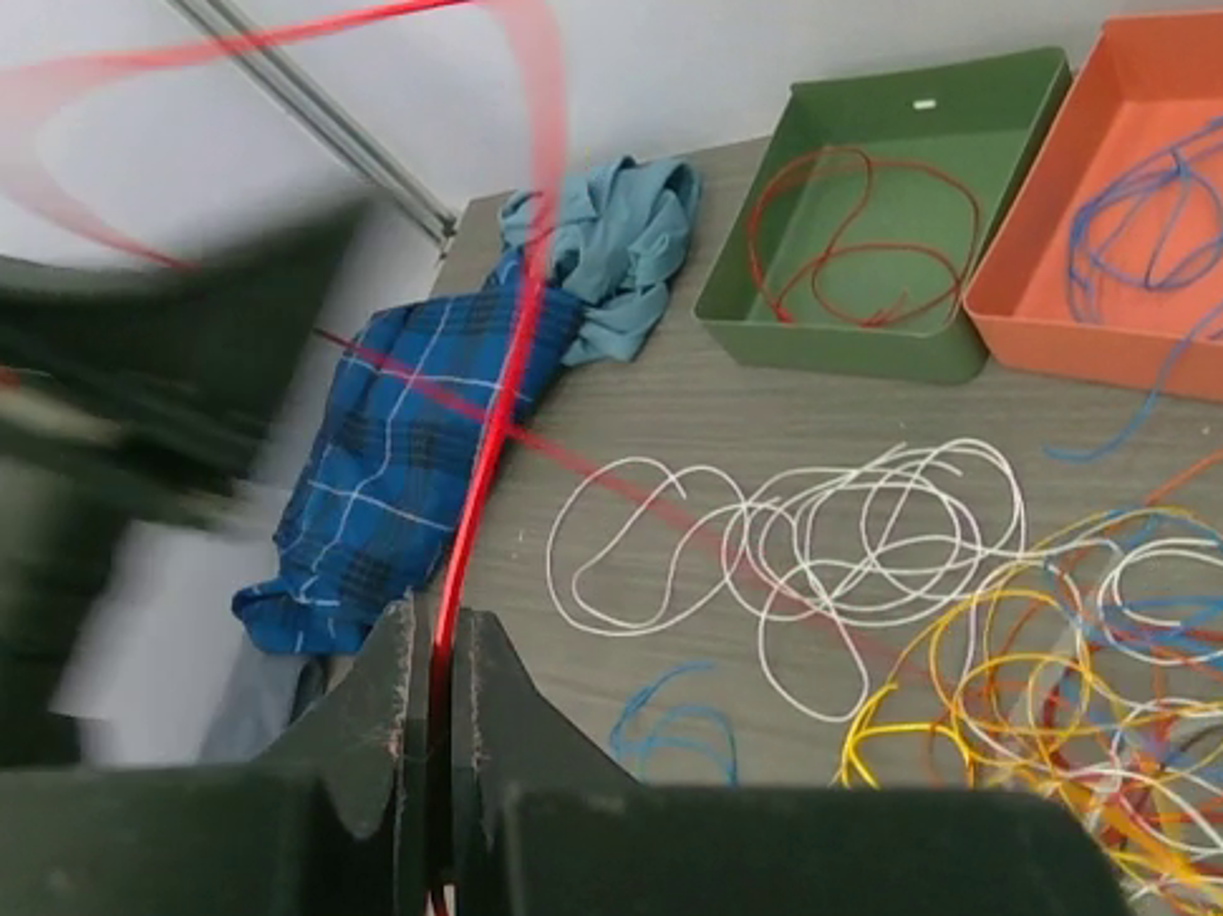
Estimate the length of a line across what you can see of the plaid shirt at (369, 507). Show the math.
Physical size ≈ 33.3 cm
Edge pixels: (305, 652), (463, 297)
Size in the image = √((463 - 305)² + (652 - 297)²) = 389 px
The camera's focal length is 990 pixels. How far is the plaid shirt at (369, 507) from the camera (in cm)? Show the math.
Depth = focal length · physical size / size in the image = 990 · 33.3 / 389 = 84.7 cm
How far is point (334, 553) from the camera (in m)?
0.809
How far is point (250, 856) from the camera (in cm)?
3.4
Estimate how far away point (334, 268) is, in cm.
27.0
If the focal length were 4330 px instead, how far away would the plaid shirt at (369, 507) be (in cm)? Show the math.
Depth = focal length · physical size / size in the image = 4330 · 33.3 / 389 = 370.7 cm
